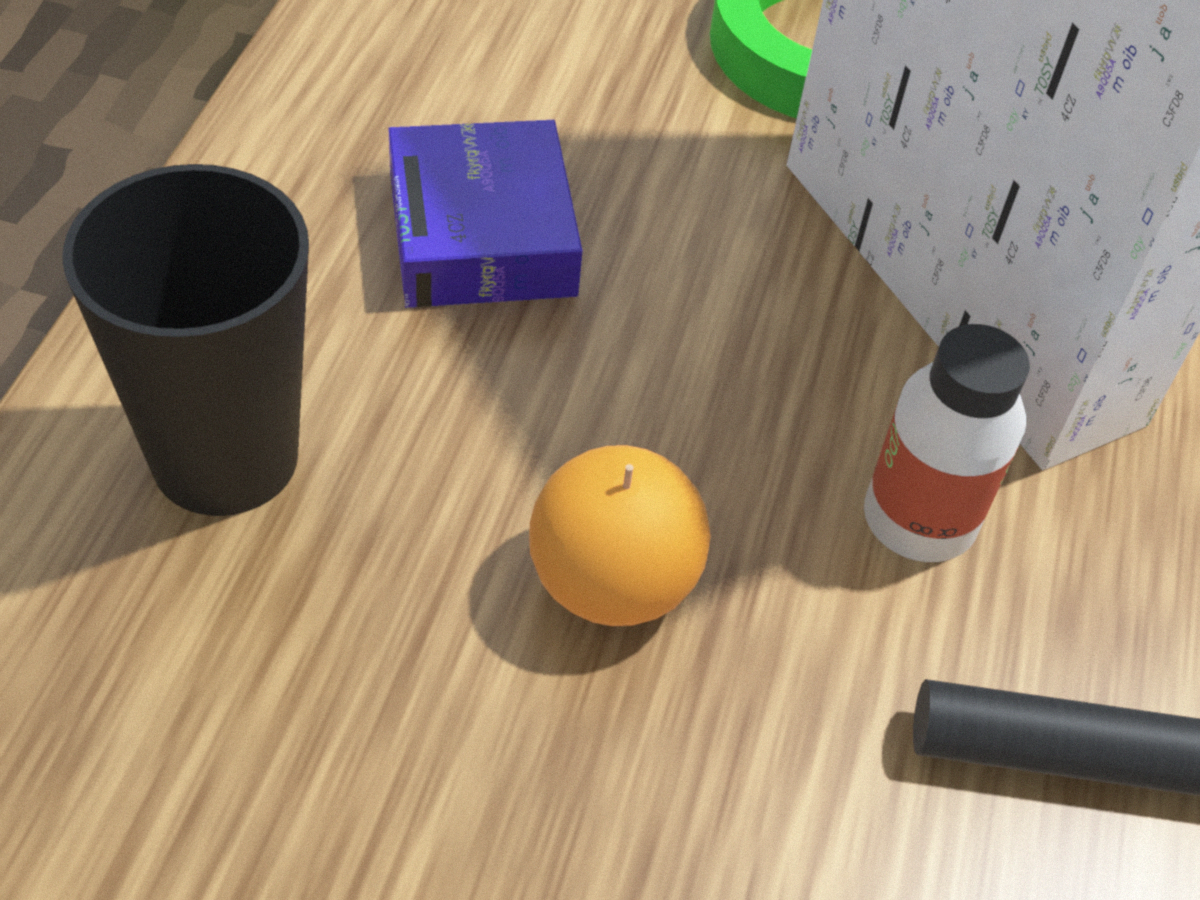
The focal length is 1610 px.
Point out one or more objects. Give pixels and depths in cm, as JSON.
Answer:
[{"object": "bottle", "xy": [949, 445], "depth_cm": 53.3}, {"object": "box", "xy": [483, 213], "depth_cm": 63.5}]

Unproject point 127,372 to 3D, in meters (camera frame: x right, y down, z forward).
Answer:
(-0.148, -0.024, 0.503)

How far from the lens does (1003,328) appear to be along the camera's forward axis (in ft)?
1.98

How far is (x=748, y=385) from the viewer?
627mm

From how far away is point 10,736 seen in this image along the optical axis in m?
0.51

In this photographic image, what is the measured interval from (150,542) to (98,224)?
0.12 m

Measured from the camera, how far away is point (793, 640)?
0.56 meters

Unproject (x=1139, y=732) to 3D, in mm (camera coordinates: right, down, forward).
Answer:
(173, 91, 516)

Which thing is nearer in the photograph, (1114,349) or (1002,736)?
(1002,736)

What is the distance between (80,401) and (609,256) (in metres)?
0.22

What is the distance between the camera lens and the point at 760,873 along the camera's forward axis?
0.50 meters

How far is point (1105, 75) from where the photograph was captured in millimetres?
509

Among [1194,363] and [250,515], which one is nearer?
[250,515]

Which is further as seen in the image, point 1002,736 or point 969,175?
point 969,175

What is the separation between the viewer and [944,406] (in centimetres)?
53.0

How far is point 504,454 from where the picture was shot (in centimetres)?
59.8

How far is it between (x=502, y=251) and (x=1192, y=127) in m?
0.26

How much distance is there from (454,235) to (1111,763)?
1.010 ft
